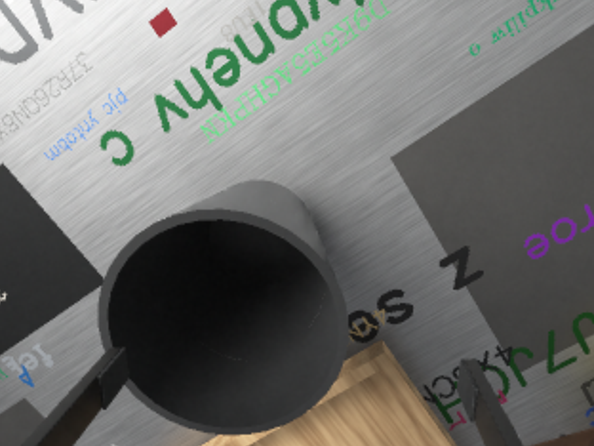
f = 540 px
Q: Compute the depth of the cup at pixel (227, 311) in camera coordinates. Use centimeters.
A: 24 centimeters
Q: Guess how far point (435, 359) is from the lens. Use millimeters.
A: 281 millimeters
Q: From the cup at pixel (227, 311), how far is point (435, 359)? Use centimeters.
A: 12 centimeters
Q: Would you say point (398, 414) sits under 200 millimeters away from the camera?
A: no
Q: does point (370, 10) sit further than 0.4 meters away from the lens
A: no
